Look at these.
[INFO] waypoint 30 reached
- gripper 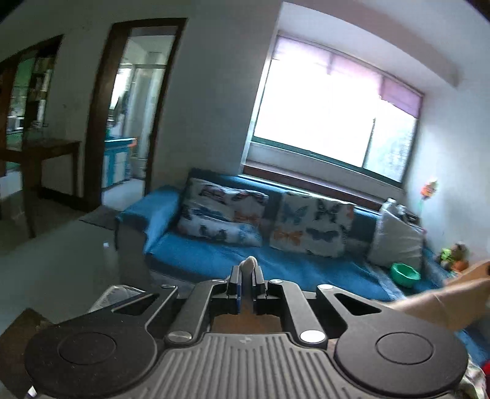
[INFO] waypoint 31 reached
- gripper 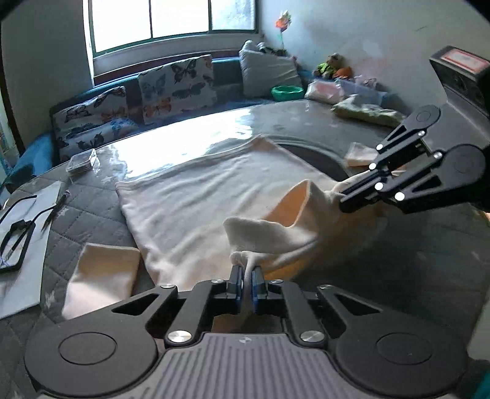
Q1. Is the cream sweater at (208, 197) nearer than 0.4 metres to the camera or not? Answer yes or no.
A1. Yes

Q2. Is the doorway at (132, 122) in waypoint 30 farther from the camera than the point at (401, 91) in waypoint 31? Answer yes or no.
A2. Yes

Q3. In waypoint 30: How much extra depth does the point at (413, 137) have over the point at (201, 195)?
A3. Around 0.61 metres

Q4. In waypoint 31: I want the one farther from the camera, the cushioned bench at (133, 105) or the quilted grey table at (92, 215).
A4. The cushioned bench

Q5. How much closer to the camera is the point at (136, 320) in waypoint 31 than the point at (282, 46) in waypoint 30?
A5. 1.99 metres

